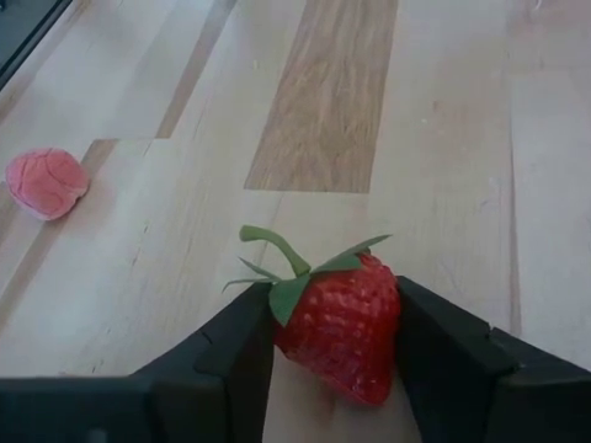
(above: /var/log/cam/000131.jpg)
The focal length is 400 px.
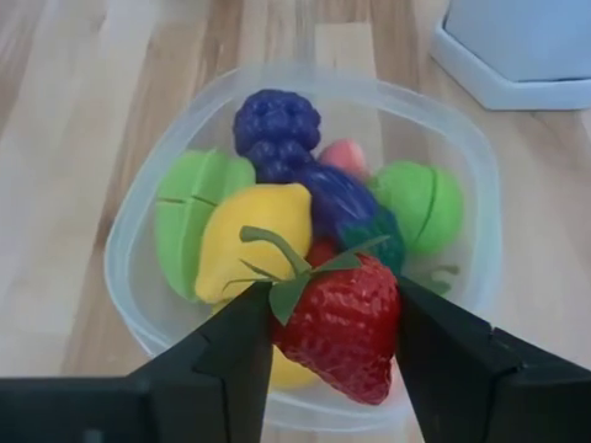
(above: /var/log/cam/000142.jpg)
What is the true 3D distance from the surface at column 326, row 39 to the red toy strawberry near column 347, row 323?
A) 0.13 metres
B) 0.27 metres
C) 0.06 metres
B
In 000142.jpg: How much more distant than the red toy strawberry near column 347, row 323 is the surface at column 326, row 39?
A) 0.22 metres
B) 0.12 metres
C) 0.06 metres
A
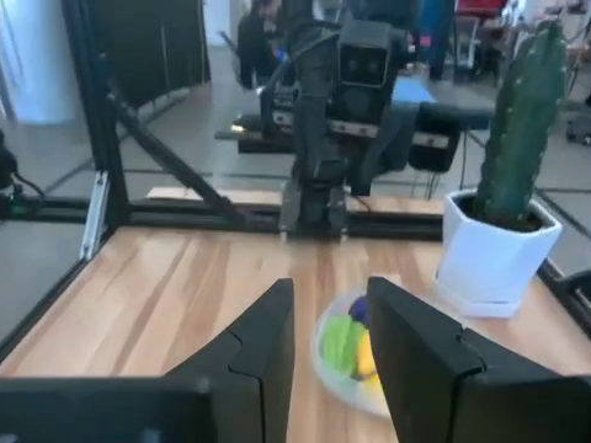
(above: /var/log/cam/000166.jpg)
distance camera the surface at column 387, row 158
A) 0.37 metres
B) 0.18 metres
A
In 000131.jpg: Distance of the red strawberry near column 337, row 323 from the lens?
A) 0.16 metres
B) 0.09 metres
B
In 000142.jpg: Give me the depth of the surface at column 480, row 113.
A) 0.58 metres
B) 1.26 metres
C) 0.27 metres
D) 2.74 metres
C
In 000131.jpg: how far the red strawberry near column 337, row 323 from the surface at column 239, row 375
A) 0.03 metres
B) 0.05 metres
A
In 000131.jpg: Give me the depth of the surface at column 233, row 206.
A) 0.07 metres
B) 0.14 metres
B
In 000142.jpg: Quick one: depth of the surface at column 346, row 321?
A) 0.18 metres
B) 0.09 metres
B
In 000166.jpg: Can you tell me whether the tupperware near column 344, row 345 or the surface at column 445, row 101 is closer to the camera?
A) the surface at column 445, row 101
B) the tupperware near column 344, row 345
B
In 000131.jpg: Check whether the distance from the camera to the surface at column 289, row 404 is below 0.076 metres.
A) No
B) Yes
A
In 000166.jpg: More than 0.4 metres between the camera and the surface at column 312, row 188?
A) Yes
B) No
A
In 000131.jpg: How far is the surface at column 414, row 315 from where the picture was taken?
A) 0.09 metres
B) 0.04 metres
A
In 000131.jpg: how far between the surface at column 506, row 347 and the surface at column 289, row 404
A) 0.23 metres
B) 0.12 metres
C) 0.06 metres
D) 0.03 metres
C
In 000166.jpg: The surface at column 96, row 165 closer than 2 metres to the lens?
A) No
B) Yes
B
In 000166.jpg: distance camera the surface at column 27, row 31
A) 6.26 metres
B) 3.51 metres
B
